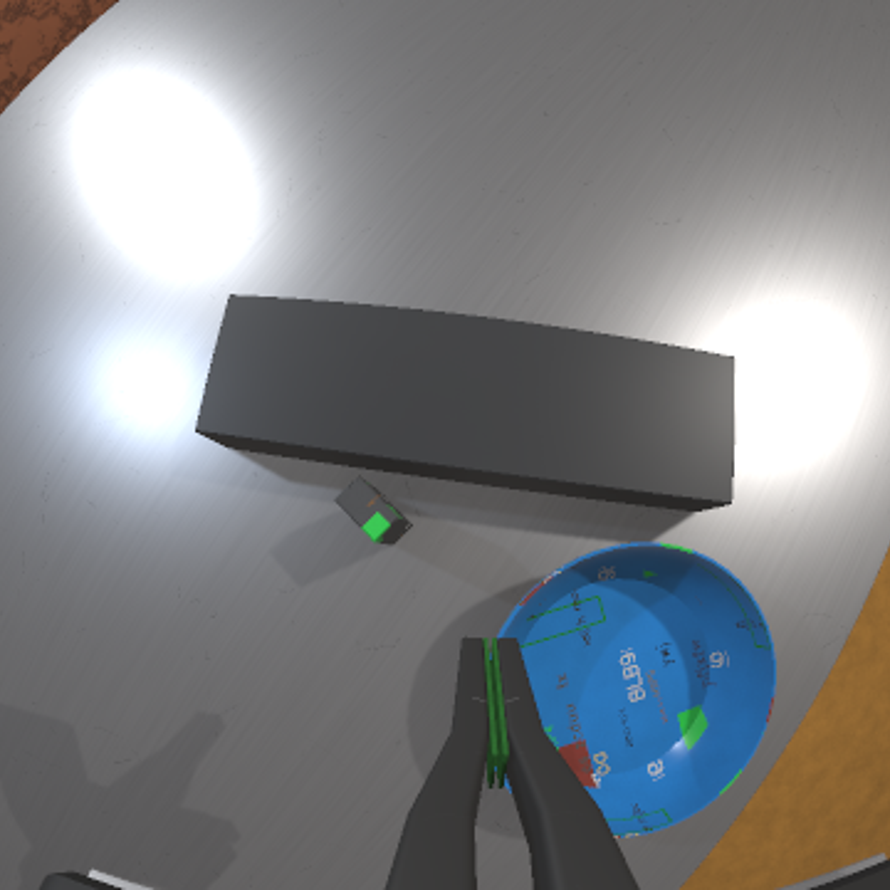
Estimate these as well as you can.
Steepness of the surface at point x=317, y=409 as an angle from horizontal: 0°
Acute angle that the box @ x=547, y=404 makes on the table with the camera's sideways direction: 8°
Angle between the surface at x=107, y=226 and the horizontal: 0°
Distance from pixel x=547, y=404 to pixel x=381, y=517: 3.5in
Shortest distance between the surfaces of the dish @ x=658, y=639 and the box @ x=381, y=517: 2.4in
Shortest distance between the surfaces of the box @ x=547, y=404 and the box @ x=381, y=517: 0.4in
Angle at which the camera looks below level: 78°
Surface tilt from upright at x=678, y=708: 90°
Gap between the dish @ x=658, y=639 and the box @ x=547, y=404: 0.8in
